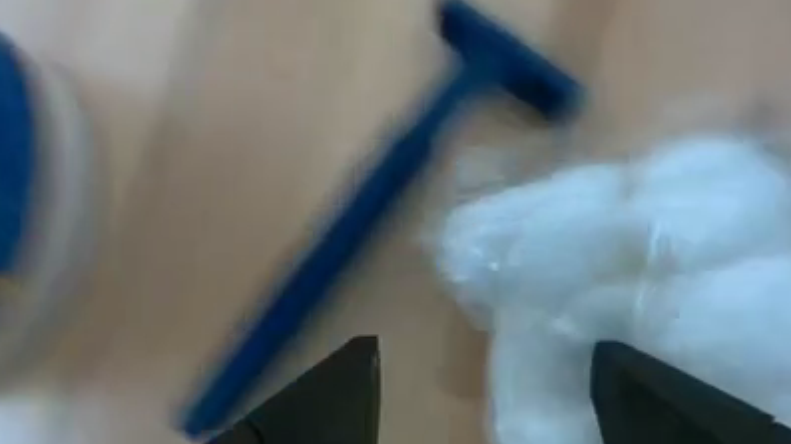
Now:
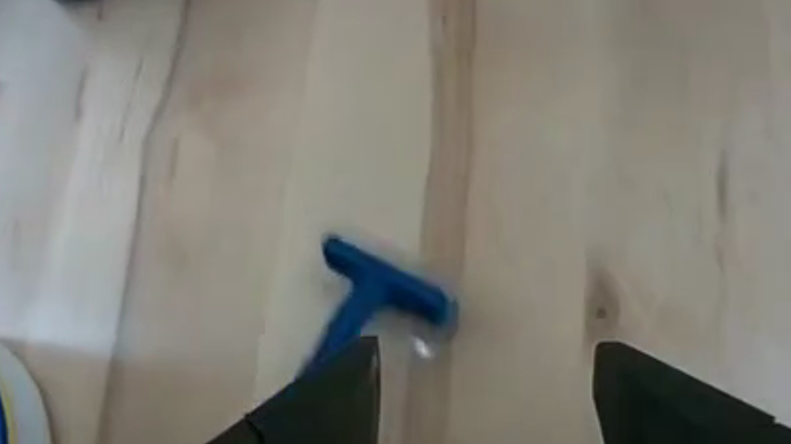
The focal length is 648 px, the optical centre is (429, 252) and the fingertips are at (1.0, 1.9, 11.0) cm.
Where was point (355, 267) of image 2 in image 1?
[468, 41]
